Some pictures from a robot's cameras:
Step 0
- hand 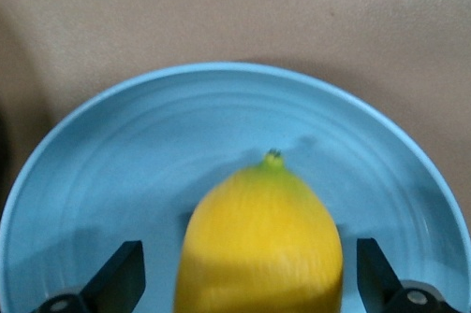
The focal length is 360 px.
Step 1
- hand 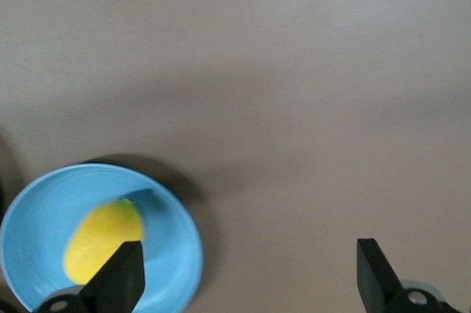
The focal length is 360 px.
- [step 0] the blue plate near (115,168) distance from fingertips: 7.1 cm
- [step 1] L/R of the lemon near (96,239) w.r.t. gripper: left
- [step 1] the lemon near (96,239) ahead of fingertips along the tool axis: 16.1 cm
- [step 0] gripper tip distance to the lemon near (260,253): 4.9 cm
